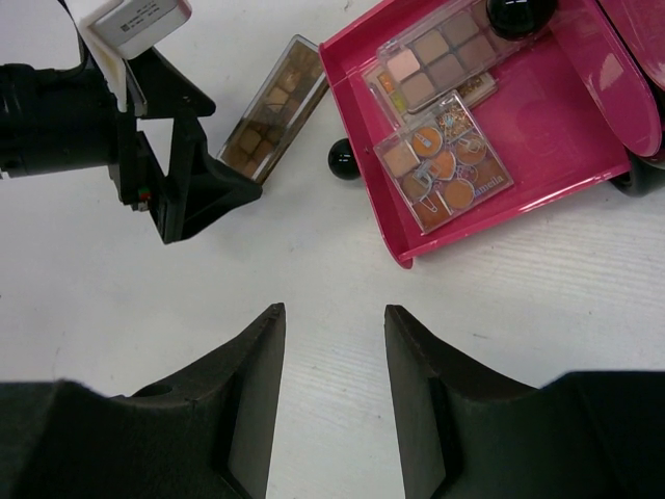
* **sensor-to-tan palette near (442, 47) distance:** 0.265 metres.
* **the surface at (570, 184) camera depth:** 0.236 metres.
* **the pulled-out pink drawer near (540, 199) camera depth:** 0.220 metres.
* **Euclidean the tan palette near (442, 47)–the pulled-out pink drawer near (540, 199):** 0.121 metres.
